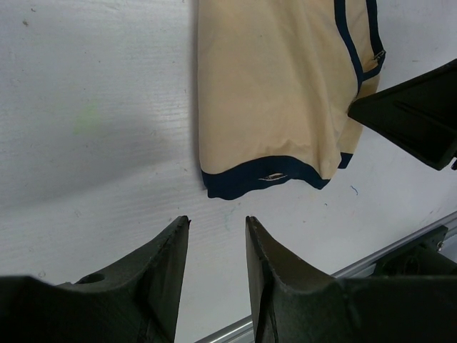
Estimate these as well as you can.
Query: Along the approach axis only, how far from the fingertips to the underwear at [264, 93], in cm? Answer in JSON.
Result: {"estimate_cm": 9}
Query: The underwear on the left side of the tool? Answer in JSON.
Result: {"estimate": false}
